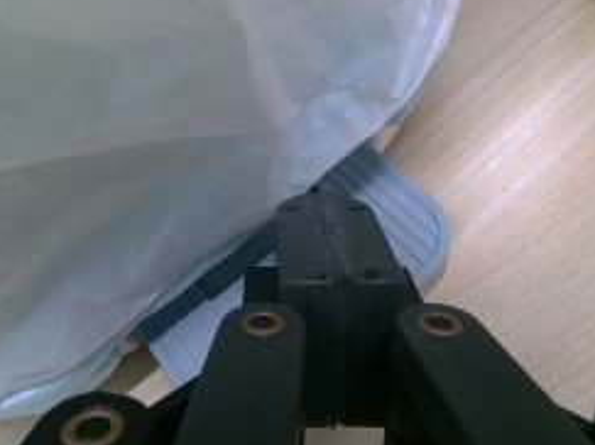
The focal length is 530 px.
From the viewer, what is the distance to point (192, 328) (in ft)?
0.34

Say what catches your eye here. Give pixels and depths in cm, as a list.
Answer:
- white liner bag (62, 106): 5.3 cm

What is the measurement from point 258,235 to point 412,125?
0.06 metres

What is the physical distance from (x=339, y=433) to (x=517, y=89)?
0.10 m

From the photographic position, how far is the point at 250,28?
0.189 ft

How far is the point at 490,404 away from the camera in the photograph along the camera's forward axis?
0.05 meters

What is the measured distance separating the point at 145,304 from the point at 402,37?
0.225ft

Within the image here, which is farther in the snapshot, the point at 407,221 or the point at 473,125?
the point at 473,125

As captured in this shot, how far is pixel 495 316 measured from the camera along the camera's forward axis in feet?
0.36

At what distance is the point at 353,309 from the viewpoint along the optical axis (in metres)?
0.07

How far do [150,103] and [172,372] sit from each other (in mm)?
58

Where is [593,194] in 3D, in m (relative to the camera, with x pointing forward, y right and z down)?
(0.118, 0.065, -0.006)

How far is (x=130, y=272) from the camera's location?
0.09 m

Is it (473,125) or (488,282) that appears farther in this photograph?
(473,125)

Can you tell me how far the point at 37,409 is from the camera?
9.5cm

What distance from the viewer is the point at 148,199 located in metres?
0.08

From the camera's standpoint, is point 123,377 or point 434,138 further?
point 434,138

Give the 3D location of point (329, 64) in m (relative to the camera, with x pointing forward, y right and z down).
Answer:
(0.094, 0.006, -0.028)
